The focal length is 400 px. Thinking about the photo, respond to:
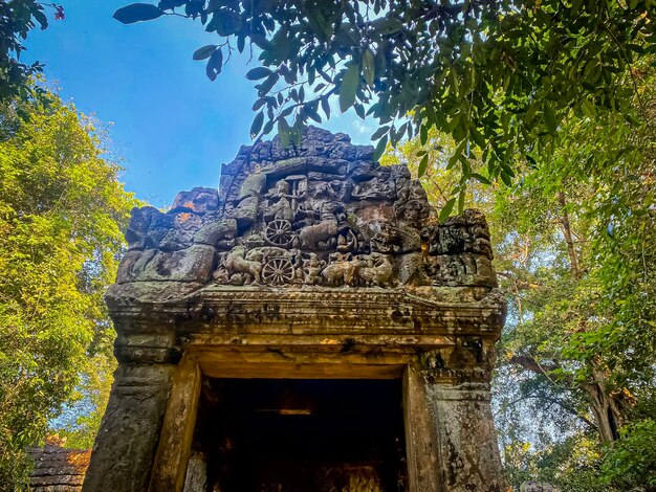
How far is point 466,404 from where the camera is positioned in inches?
109

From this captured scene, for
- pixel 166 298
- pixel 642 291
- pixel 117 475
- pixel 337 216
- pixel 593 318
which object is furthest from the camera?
pixel 593 318

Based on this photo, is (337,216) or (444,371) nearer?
(444,371)

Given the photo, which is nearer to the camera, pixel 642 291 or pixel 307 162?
pixel 307 162

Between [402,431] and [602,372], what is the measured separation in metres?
6.78

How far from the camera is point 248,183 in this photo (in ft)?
12.4

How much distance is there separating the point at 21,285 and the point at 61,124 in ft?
18.8

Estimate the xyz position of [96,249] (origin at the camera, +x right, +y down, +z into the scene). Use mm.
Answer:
(-7579, 120, 13266)

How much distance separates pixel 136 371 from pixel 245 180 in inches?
74.0

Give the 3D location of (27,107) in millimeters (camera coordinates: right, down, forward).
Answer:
(-8792, -4066, 11844)

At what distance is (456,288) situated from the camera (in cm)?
308

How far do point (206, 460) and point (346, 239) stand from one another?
240cm

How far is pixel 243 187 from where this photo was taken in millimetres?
3766

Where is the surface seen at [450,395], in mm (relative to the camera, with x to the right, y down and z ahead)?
(844, 1032, 2795)

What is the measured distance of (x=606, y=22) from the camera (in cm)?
233

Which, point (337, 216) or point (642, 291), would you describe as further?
point (642, 291)

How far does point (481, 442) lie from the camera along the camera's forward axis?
2.65 metres

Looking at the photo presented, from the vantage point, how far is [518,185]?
7500 mm

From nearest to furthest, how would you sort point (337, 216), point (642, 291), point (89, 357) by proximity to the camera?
point (337, 216)
point (642, 291)
point (89, 357)

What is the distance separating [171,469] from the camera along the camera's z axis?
8.64 ft

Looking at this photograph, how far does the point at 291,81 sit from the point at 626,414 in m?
10.9

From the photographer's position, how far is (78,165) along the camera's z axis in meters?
12.6

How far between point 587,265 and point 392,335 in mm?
8473
